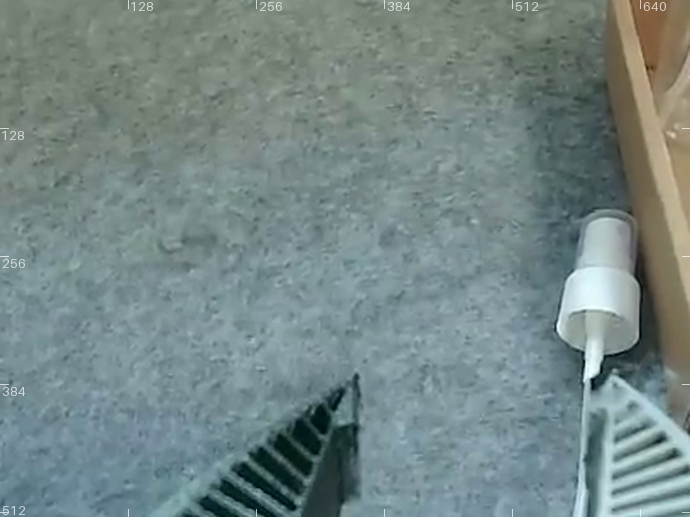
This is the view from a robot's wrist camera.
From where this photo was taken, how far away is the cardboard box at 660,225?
20.5 centimetres
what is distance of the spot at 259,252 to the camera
27.0 centimetres
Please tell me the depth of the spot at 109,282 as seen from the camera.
27.6 centimetres
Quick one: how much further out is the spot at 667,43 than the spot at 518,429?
4.9 centimetres
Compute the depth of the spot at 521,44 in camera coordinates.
30.7 centimetres
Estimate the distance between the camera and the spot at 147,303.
26.7 centimetres
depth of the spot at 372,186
27.9 centimetres
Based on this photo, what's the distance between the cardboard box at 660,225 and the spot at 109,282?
18.5 centimetres
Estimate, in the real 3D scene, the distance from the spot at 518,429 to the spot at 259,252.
11.0 centimetres
